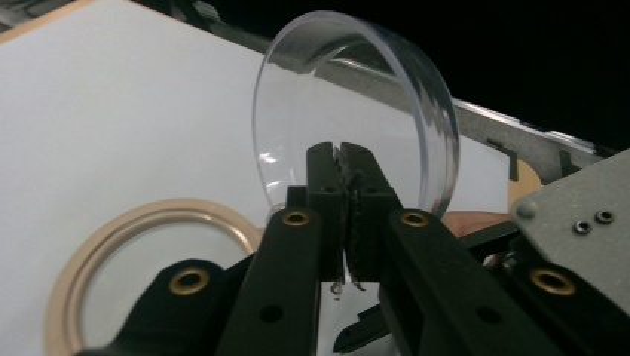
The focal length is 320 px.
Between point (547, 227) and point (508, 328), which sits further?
point (547, 227)

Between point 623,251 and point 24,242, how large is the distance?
0.310m

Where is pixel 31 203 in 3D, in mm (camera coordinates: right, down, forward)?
(-202, 19, 229)

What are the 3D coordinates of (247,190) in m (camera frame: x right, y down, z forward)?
(-0.054, 0.011, 0.262)

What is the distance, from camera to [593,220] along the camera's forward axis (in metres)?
0.103

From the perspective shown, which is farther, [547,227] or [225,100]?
[225,100]

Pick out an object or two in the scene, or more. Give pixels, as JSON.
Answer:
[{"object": "glass jar", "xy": [286, 109]}, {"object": "clear round lid", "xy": [349, 111]}]

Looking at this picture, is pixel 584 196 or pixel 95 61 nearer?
pixel 584 196

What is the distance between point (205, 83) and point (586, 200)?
1.049 ft

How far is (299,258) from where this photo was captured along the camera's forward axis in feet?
0.206

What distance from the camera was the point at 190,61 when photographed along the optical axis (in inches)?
13.74

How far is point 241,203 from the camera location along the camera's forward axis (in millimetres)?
254

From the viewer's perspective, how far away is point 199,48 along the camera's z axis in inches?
14.39

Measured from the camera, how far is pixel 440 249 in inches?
2.55

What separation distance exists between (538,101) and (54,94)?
1.248 m

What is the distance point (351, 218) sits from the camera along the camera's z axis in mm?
88

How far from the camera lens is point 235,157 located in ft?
0.921

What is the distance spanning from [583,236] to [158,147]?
28.3cm
